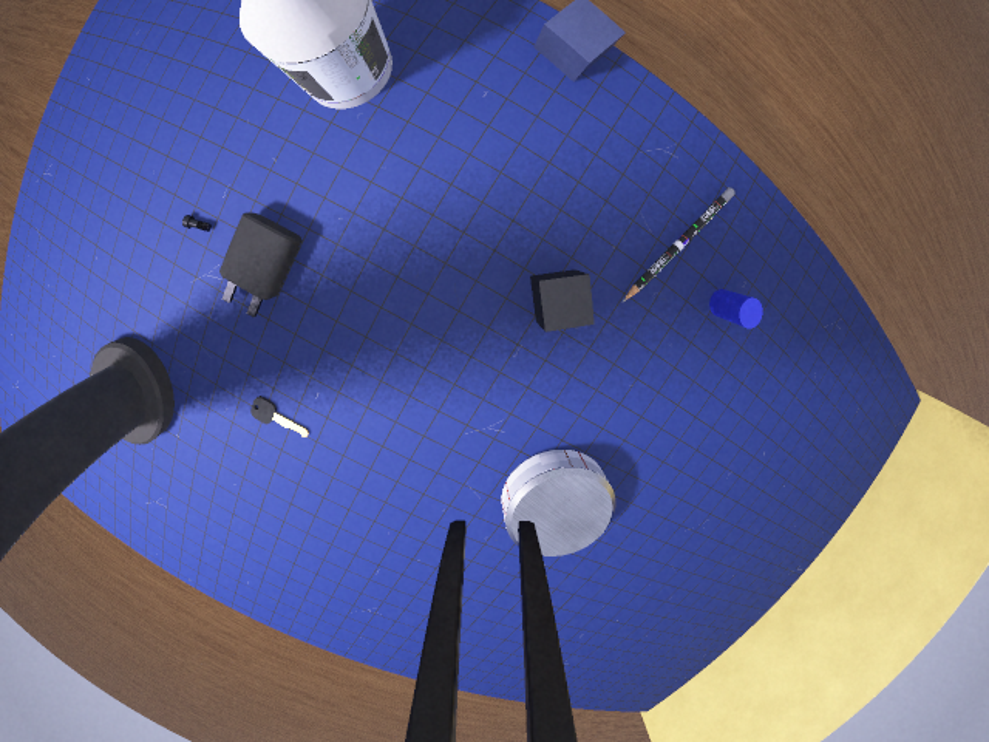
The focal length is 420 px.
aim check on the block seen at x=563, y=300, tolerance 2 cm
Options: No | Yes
No
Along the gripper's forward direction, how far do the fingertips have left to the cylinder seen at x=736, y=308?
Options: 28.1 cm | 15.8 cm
15.8 cm
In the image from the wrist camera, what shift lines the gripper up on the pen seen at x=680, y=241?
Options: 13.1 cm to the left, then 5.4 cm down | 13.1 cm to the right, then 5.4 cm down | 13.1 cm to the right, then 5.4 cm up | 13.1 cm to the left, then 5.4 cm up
13.1 cm to the right, then 5.4 cm up
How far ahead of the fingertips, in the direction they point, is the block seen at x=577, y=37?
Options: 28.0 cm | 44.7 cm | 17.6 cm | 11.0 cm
17.6 cm
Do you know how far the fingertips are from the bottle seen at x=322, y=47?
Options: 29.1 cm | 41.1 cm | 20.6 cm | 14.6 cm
20.6 cm
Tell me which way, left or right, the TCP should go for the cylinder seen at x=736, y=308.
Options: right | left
right
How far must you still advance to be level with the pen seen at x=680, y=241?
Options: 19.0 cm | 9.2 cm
19.0 cm
